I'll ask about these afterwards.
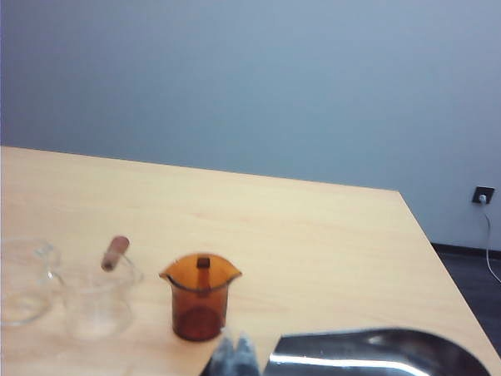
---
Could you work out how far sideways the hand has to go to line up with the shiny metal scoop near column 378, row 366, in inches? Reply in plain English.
That's 3.6 inches to the right.

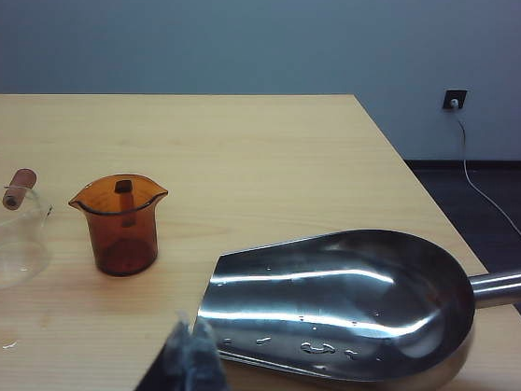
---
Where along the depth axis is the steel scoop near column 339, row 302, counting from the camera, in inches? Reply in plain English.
It's about 11.0 inches away.

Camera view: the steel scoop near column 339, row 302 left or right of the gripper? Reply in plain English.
Easy: right.

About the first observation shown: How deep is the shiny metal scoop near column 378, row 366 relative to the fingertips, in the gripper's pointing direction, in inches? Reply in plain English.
The shiny metal scoop near column 378, row 366: 5.0 inches.

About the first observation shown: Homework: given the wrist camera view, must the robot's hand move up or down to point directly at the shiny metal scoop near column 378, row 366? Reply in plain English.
That's a move down.

